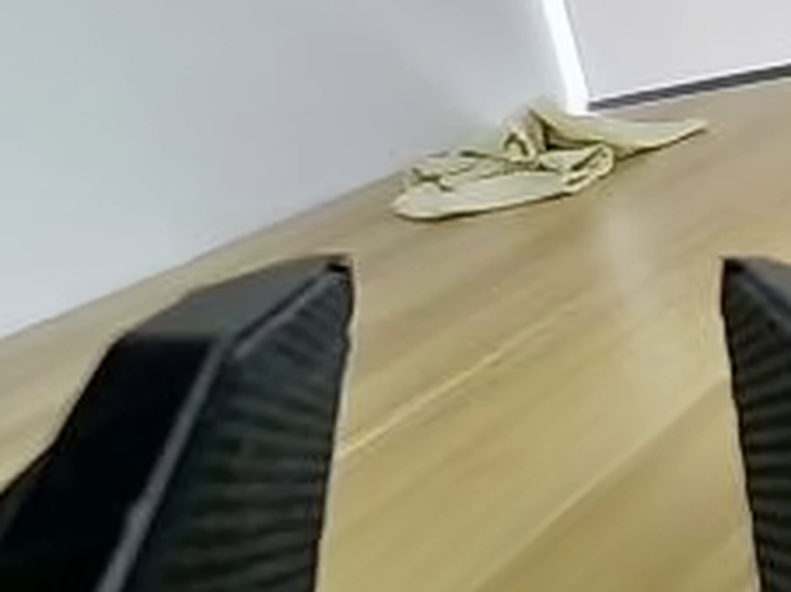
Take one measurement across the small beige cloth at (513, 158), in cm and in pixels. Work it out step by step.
Physical size ≈ 22.6 cm
Edges: (412, 180), (696, 119)
Size in the image = √((696 − 412)² + (180 − 119)²) = 290 px
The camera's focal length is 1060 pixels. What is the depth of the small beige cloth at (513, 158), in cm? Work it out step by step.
Distance from the camera = focal length × physical size ÷ size in the image = 1060 × 22.6 ÷ 290 = 82.6 cm
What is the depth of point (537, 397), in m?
0.41
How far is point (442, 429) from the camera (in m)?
0.40
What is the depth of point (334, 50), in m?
0.91
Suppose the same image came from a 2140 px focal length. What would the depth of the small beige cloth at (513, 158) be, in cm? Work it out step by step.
Distance from the camera = focal length × physical size ÷ size in the image = 2140 × 22.6 ÷ 290 = 166.8 cm
